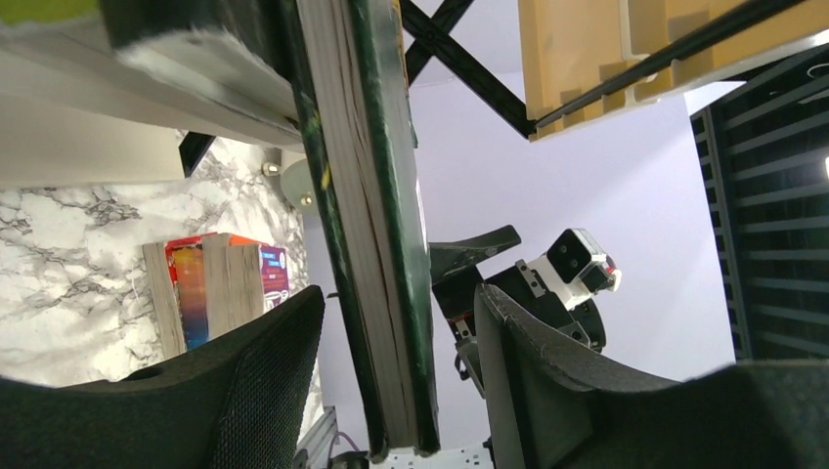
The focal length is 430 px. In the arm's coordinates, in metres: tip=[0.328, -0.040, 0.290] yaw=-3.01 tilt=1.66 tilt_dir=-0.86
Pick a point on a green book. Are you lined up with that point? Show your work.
Green book: at (340, 31)
Going straight down, the gripper lands: left of the picture
Error right in the picture ≈ -0.073 m (measured parallel to the ground, though from here the point appears right of the landing spot)
Error up in the picture ≈ -0.062 m
Picture right, in the arm's axes = (cos(yaw), sin(yaw)) = (cos(-3.01), sin(-3.01)) = (-0.991, -0.131)
Picture up, in the arm's axes = (-sin(yaw), cos(yaw)) = (0.131, -0.991)
Move = error right · picture right + error up · picture up = -0.073 · (-0.991, -0.131) + (-0.062) · (0.131, -0.991) = (0.064, 0.071) m
Goal = tip + move = (0.328, -0.040) + (0.064, 0.071) = (0.392, 0.031) m
Distance to move = √(0.064² + 0.071²) = 0.096 m
Lined up (within 0.02 m)? 0.096 ≥ 0.02, so no
